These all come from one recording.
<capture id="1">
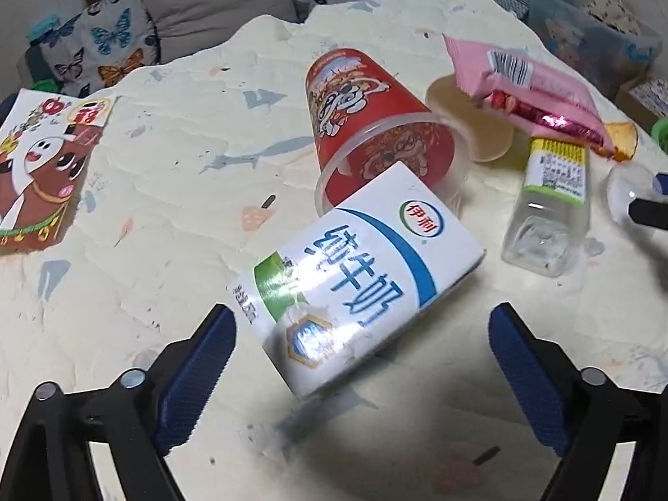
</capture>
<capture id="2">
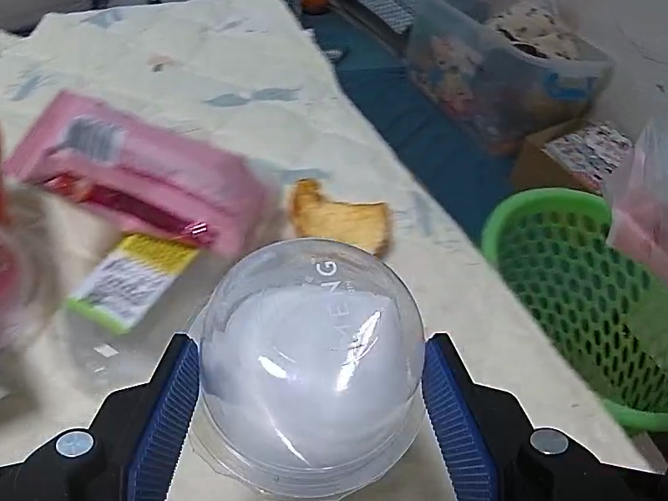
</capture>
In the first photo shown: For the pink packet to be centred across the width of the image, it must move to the left.
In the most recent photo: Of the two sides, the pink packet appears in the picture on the left.
